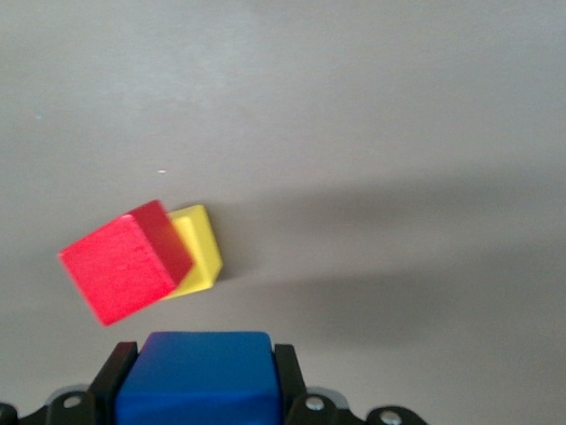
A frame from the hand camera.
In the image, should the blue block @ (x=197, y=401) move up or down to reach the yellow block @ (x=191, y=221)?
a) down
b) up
b) up

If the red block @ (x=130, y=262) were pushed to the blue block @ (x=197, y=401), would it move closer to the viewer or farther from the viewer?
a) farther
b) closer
b) closer

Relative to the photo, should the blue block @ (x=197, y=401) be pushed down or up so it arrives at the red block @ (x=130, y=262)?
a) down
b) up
b) up

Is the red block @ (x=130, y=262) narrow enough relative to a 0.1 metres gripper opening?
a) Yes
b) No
a) Yes

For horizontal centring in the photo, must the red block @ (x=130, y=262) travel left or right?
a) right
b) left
a) right

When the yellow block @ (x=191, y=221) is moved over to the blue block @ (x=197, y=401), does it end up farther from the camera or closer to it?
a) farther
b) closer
b) closer

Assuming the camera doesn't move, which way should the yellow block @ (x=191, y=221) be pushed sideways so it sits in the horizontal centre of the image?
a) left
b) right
b) right

